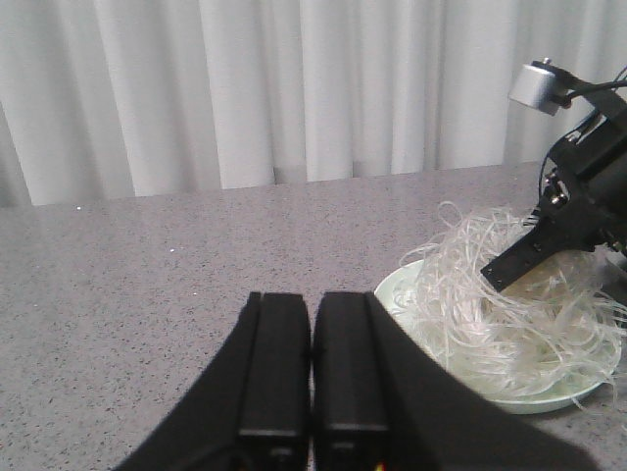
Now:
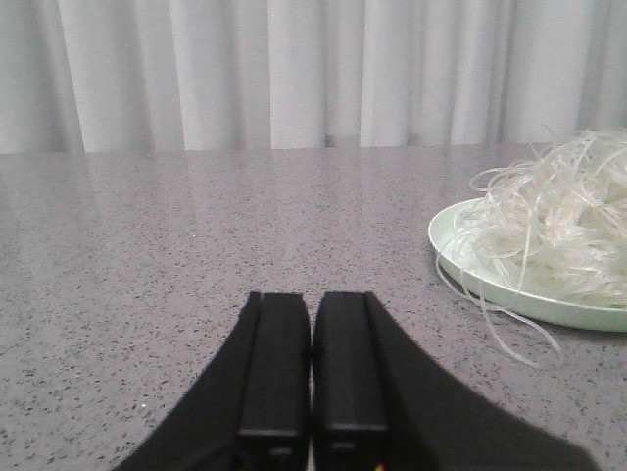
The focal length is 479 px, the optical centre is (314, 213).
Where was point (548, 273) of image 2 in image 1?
[463, 369]
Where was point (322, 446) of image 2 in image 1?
on the gripper
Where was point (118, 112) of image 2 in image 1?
[63, 163]
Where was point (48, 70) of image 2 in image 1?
out of view
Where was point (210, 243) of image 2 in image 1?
[169, 331]
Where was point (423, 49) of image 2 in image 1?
[360, 84]
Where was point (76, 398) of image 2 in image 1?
out of view
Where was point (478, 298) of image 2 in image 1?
hidden
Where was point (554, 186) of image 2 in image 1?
[468, 282]
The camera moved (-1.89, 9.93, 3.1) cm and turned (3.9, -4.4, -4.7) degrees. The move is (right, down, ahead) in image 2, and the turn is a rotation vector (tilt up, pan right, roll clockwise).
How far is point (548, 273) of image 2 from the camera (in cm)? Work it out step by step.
Same point in image 1: (463, 369)
Lens distortion: small
With the camera's turn undone = (463, 369) rotated by (-3.9, 4.4, 4.7) degrees = (493, 425)
Parallax in y = 425 - 273 = 152 px
Pixels from centre = 425 - 213 = 212 px
Depth = (focal length · move down - pixels from centre · move ahead) / parallax = (479 · 9.93 - 212 · 3.1) / 152 = (4756.47 - 657.2) / 152 = 4099.27 / 152 = 27.0 cm
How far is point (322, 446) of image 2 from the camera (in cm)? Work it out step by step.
Same point in image 1: it moves with the camera, so can't triangulate
Estimated depth ≈ 7.6 cm
